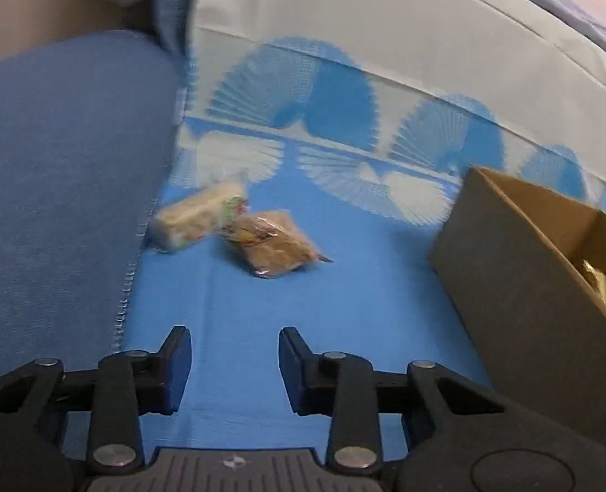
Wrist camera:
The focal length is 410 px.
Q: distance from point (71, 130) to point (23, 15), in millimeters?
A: I get 737 mm.
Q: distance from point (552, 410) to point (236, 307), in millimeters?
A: I get 280 mm.
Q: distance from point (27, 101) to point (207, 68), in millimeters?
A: I get 420 mm.
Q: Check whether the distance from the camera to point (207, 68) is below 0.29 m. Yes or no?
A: No
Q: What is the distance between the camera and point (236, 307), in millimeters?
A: I'd estimate 336 mm.
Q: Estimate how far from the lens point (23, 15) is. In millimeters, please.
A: Roughly 598 mm.
